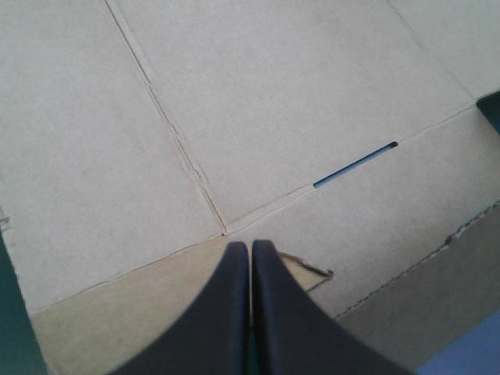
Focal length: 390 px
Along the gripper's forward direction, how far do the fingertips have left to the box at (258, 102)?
Looks like 14.8 centimetres.
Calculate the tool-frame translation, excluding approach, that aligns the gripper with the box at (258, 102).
Go 0.7 centimetres right and 2.3 centimetres up.
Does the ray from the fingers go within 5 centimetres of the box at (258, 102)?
yes
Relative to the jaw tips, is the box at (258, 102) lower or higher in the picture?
In the picture, the box at (258, 102) appears higher than the jaw tips.
